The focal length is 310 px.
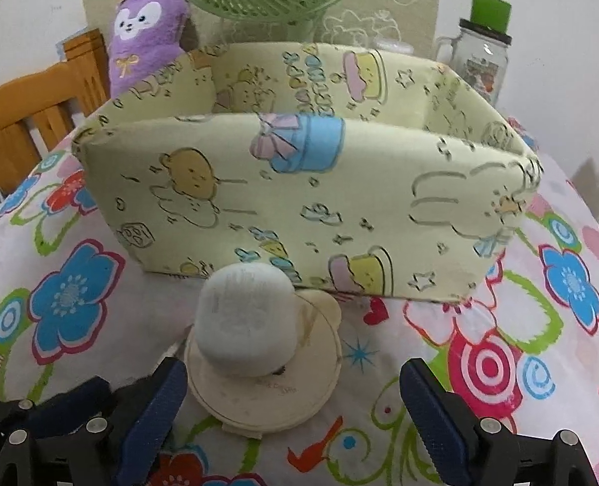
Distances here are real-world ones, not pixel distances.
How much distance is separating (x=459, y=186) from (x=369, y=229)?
0.040 meters

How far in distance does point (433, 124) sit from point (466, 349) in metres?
0.155

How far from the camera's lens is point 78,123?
50.7 centimetres

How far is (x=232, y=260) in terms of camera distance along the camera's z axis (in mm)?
149

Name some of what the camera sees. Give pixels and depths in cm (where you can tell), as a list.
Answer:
- box [309, 198]: 11.1 cm
- case [248, 319]: 12.3 cm
- disc [280, 396]: 12.0 cm
- green lid [490, 13]

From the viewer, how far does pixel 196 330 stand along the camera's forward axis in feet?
0.398

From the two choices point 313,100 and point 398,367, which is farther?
point 313,100

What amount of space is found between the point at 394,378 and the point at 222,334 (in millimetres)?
83

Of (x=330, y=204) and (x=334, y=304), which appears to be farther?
(x=334, y=304)

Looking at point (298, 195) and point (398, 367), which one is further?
point (398, 367)

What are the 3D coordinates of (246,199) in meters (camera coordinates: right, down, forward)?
(-0.020, -0.017, 0.114)

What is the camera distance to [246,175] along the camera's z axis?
0.343 ft

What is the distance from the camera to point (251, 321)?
0.401 feet

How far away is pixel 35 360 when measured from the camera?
12.7 centimetres

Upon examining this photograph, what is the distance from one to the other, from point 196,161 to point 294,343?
3.24 inches

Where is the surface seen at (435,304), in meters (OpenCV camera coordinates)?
(0.078, 0.034, 0.161)

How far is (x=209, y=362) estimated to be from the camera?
0.423ft

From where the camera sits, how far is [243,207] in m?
0.118
